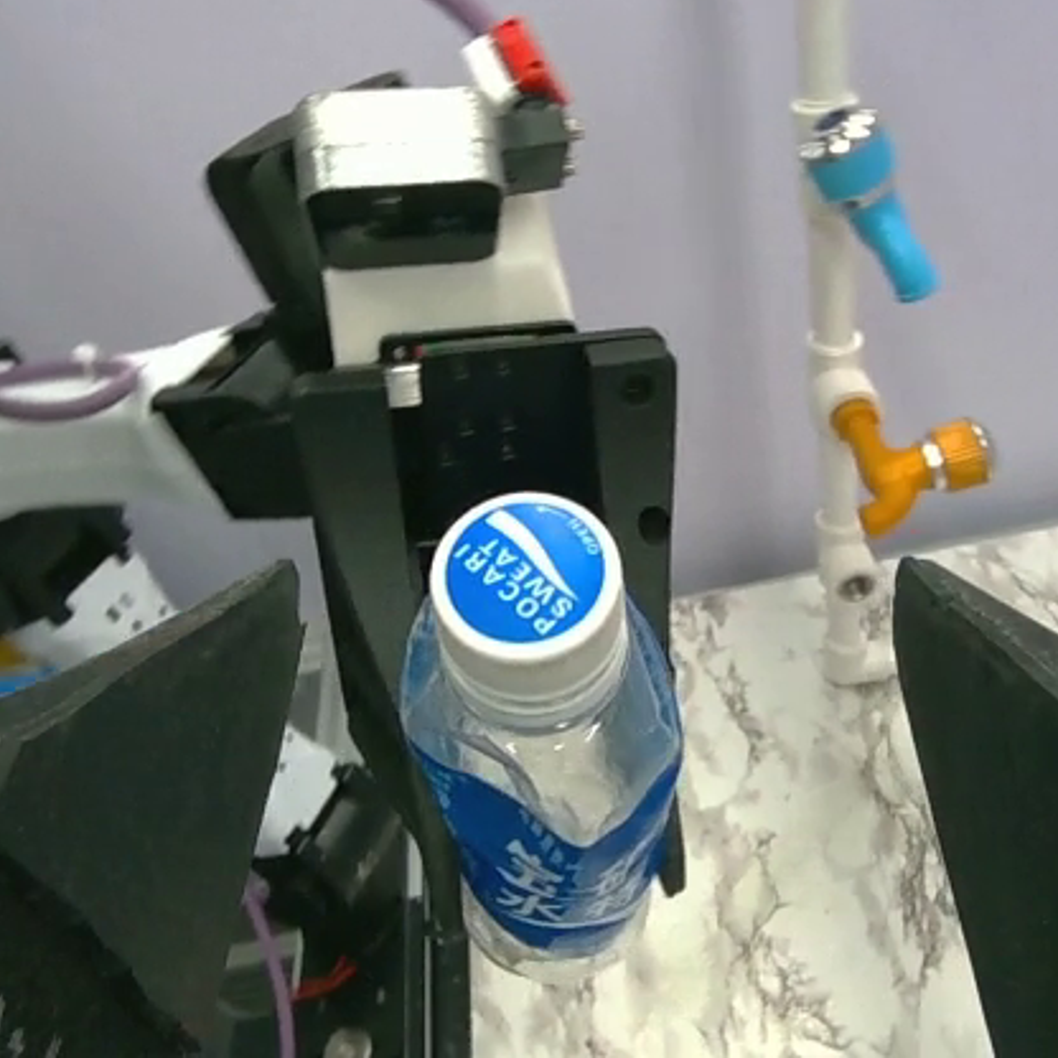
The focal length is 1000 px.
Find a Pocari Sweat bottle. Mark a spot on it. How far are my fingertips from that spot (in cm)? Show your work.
Where the fingertips would meet: pixel (594, 586), depth ≈ 14.9 cm
Pocari Sweat bottle: pixel (537, 703), depth ≈ 15.6 cm
Forward = object depth - fingertip depth = 15.6 - 14.9 = 0.7 cm
Right of the fingertips ≈ -0.9 cm
Down from the fingertips ≈ 1.9 cm
Distance = √(forward² + right² + down²) = √(0.7² + (-0.9)² + 1.9²) = 2.2 cm
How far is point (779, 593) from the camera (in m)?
0.903
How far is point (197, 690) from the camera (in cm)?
11.4
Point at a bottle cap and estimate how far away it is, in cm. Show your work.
Position in the image: (527, 586)
Edges: (519, 493), (537, 719)
Size in pixels = √((537 - 519)² + (719 - 493)²) = 227 px
Physical size ≈ 3.6 cm
Depth = focal length × physical size / size in pixels = 1000 × 3.6 / 227 = 15.9 cm
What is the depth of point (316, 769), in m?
0.602
